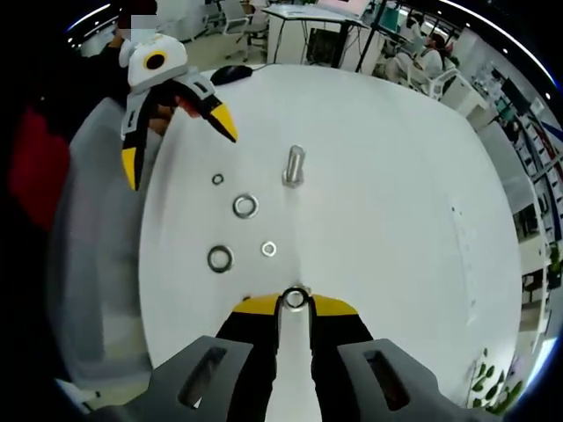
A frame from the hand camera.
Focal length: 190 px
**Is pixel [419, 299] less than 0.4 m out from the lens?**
yes

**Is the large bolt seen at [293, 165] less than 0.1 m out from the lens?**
no

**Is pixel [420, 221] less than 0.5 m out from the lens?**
yes

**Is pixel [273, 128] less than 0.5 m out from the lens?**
yes

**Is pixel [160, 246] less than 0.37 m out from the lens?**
yes

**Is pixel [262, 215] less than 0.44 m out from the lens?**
yes

